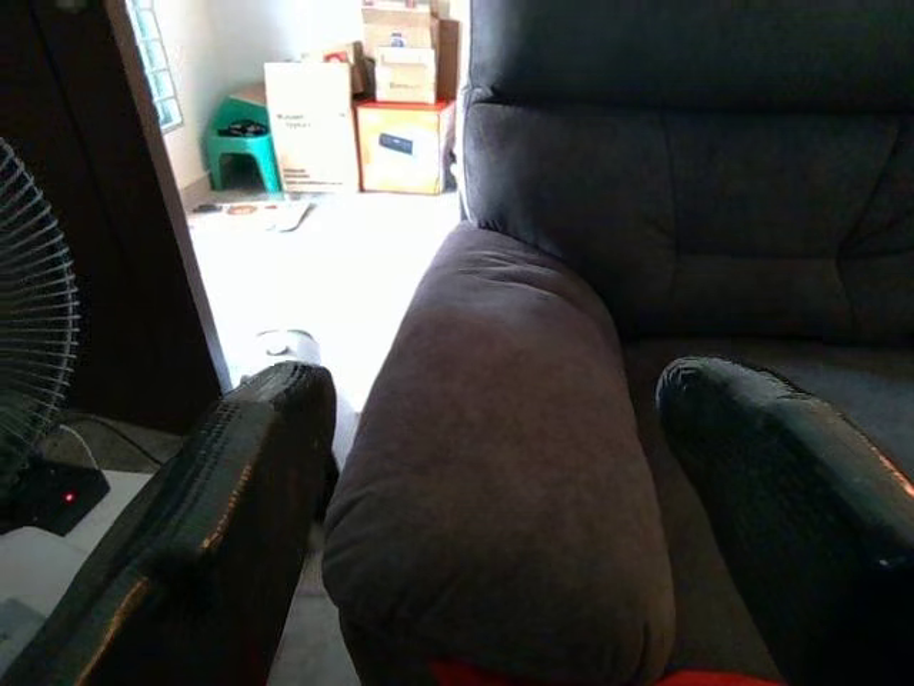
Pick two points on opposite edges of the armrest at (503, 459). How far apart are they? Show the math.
True size ~ 25.6 cm
Edge pixels: (362, 417), (656, 504)
Size in pixels = sqrt((656 - 362)**2 + (504 - 417)**2) = 307 px
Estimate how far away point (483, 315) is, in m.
0.605
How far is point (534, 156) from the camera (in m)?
0.769
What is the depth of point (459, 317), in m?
0.599
